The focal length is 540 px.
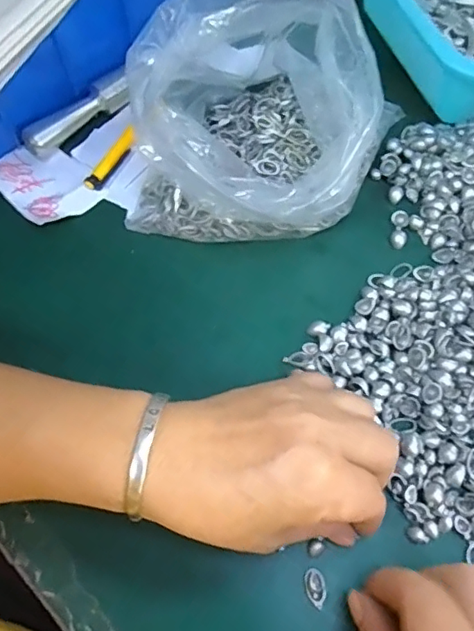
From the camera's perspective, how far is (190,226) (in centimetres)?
34.8

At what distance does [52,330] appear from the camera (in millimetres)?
330

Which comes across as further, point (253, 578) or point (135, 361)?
point (135, 361)

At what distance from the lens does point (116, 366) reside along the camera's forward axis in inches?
12.70

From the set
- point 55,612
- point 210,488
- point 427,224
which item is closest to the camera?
point 210,488

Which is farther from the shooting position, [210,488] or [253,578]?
[253,578]

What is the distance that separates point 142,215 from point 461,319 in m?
0.208

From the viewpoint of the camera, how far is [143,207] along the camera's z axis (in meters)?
0.357

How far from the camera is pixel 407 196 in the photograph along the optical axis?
14.23 inches

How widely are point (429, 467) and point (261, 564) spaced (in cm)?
10.2

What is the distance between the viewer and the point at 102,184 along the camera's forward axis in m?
0.369

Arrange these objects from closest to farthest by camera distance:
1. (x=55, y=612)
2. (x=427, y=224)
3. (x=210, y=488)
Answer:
(x=210, y=488)
(x=55, y=612)
(x=427, y=224)

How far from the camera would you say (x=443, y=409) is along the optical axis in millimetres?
297

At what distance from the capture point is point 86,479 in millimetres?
226

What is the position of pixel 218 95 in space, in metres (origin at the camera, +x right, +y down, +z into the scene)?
(-0.013, -0.154, 0.376)

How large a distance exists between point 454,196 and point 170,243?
18.6cm

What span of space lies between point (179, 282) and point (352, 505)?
0.581ft

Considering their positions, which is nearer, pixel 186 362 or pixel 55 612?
pixel 55 612

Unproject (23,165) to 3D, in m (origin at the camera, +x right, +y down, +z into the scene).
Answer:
(-0.149, -0.105, 0.377)

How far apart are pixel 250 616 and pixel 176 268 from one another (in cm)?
20.1

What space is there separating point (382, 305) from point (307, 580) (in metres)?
0.159

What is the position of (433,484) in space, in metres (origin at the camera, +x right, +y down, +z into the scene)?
(0.103, 0.089, 0.283)

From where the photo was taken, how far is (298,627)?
0.260 m
